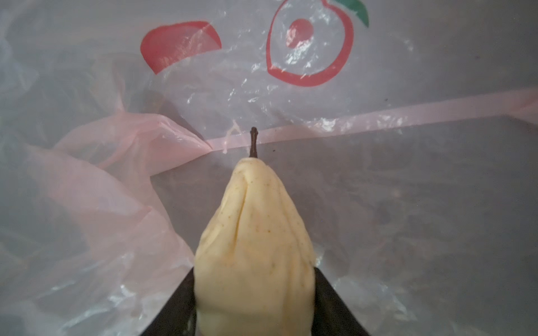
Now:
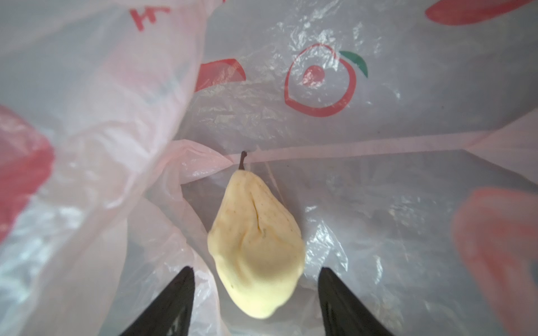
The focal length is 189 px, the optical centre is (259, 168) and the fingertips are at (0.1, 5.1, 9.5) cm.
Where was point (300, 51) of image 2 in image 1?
[282, 1]
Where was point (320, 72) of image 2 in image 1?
[307, 27]
